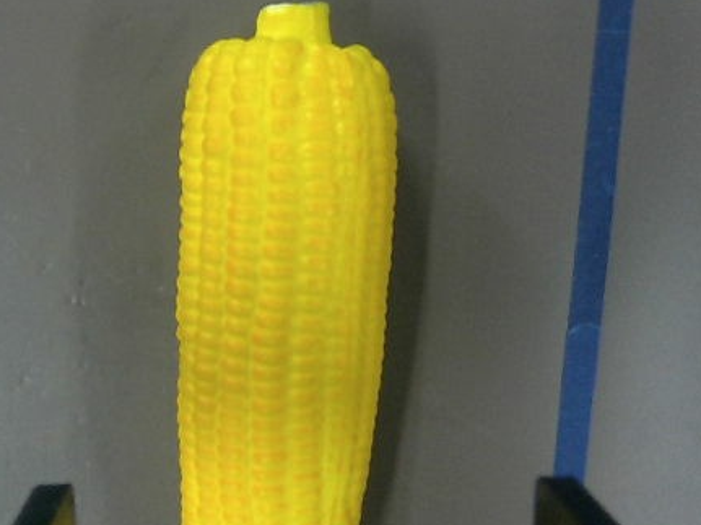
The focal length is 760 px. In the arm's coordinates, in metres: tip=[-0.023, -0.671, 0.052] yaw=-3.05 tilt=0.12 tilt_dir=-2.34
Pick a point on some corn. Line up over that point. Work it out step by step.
Corn: pixel (290, 117)
Where the gripper would land: (294, 484)
Error right in the image: about 0.000 m
Error up in the image: about 0.081 m
Image right, in the arm's axes = (cos(yaw), sin(yaw)) = (cos(-3.05), sin(-3.05)) = (-0.996, -0.091)
Image up, in the arm's axes = (-sin(yaw), cos(yaw)) = (0.091, -0.996)
Move = error right * image right + error up * image up = 0.000 * (-0.996, -0.091) + 0.081 * (0.091, -0.996) = (0.007, -0.081) m
Goal = tip + move = (-0.023, -0.671) + (0.007, -0.081) = (-0.016, -0.752) m
Distance to move = sqrt(0.007^2 + (-0.081)^2) = 0.081 m
Lined up to begin with (within 0.02 m)? 0.081 >= 0.02, so no
